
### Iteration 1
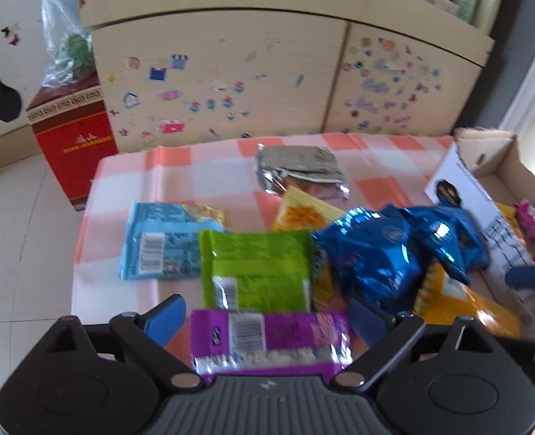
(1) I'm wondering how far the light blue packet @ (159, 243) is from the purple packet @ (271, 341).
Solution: 10.9 centimeters.
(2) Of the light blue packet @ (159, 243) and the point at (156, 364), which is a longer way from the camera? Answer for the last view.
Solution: The light blue packet @ (159, 243).
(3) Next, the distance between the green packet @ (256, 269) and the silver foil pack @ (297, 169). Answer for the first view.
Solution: 10.7 centimeters.

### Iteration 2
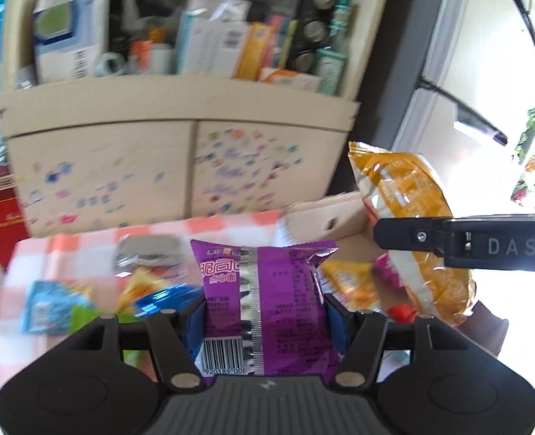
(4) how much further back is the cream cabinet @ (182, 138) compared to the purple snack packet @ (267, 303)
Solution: 23.4 centimeters.
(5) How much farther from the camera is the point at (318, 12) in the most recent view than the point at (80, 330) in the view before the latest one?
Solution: 31.1 centimeters.
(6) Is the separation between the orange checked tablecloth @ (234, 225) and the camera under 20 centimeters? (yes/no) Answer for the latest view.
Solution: No.
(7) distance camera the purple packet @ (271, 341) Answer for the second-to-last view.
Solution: 14.3 centimeters.
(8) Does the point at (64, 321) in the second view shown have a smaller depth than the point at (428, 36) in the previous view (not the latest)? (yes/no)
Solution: Yes.
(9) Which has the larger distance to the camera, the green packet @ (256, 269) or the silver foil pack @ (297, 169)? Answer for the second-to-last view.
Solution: The silver foil pack.
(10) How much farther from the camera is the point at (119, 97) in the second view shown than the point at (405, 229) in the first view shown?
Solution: 9.4 centimeters.
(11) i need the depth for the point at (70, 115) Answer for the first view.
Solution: 39.1 centimeters.
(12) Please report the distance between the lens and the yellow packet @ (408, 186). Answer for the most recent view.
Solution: 14.4 centimeters.
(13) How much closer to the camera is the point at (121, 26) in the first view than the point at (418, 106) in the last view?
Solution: 20.9 centimeters.
